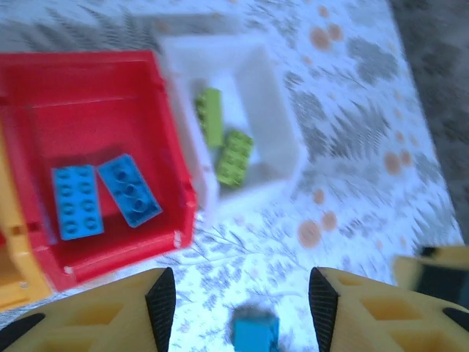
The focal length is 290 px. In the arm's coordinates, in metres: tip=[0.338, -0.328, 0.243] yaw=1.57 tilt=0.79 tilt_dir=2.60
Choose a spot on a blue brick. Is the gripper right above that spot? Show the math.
Blue brick: pixel (119, 174)
Going straight down, the gripper lands at: (146, 253)
Error right in the picture ≈ -0.027 m
Error up in the picture ≈ 0.073 m
Picture right, in the arm's axes = (cos(yaw), sin(yaw)) = (cos(1.57), sin(1.57)) = (0.001, 1.000)
Picture up, in the arm's axes = (-sin(yaw), cos(yaw)) = (-1.000, 0.001)
Move = error right · picture right + error up · picture up = -0.027 · (0.001, 1.000) + 0.073 · (-1.000, 0.001) = (-0.073, -0.027) m
Target = tip + move = (0.338, -0.328) + (-0.073, -0.027) = (0.265, -0.355) m
Length of the move = √((-0.073)² + (-0.027)²) = 0.078 m
Lined up (within 0.02 m)? 0.078 ≥ 0.02, so no
